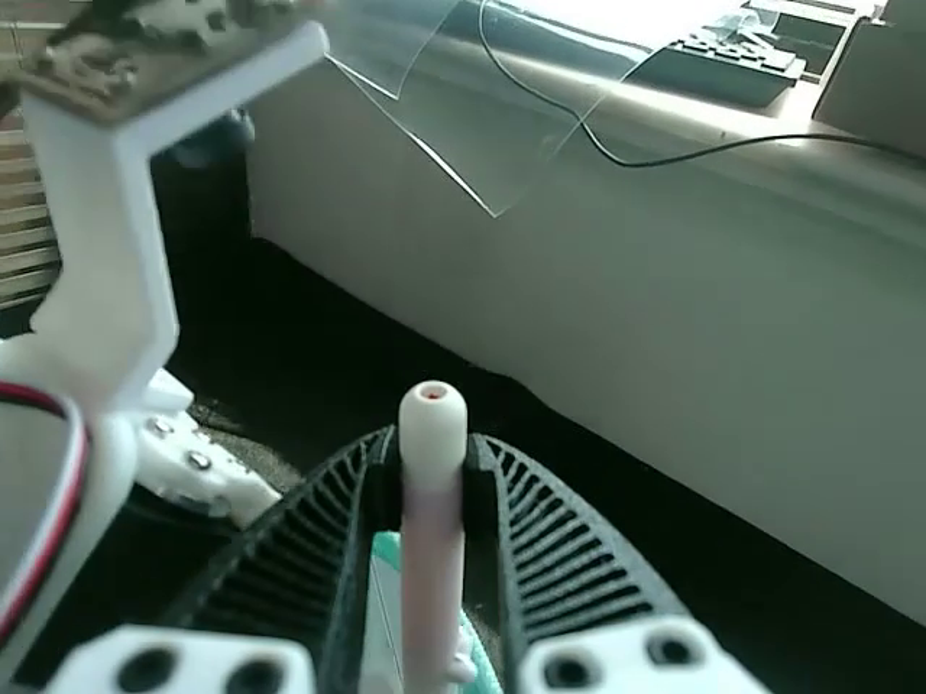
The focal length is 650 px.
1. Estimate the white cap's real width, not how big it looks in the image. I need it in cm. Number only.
1.2
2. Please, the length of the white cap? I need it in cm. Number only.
2.0
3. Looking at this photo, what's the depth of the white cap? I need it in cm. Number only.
11.8
